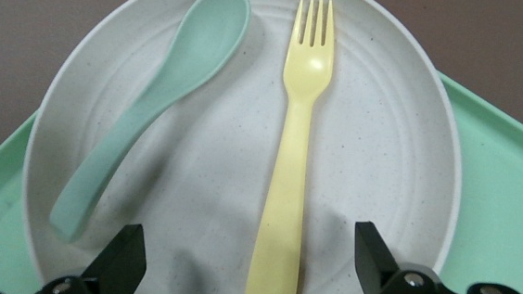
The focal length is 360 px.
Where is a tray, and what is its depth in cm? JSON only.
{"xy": [510, 238], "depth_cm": 16.0}
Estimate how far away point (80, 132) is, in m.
0.175
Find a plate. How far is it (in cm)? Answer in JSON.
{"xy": [193, 178], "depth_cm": 18.0}
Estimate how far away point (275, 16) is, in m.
0.190
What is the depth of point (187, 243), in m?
0.170
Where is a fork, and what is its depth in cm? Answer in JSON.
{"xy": [271, 285], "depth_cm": 15.5}
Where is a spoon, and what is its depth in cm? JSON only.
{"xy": [211, 30], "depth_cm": 18.3}
